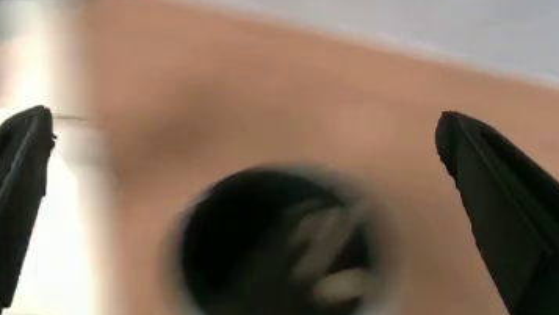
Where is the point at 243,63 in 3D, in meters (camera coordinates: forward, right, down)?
(0.884, -0.064, -0.163)

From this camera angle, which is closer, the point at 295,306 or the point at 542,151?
the point at 295,306

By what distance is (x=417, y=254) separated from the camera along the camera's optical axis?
22.82 inches

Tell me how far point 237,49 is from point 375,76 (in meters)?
0.257

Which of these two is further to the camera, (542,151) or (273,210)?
(542,151)

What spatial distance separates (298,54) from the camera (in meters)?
0.883

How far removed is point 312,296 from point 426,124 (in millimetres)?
443

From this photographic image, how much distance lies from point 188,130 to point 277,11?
0.270m

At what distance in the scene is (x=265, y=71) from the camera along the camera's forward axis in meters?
0.860

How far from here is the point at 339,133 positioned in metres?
0.729

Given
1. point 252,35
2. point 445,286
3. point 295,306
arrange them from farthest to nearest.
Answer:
point 252,35 > point 445,286 > point 295,306

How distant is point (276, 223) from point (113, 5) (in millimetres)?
879

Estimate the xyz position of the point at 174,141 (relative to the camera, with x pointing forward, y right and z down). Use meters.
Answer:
(0.761, -0.159, -0.024)

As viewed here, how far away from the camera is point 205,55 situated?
902 millimetres

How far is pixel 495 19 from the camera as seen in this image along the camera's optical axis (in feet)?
2.273

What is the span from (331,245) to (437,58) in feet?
1.659

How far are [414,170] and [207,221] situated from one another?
14.16 inches

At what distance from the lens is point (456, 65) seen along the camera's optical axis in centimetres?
76.8

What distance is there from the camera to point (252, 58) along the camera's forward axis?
0.893 metres

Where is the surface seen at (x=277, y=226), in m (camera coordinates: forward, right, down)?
(0.374, -0.002, 0.049)

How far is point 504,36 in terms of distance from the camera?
0.703 metres

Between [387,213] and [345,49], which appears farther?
[345,49]

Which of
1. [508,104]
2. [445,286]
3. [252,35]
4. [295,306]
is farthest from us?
[252,35]
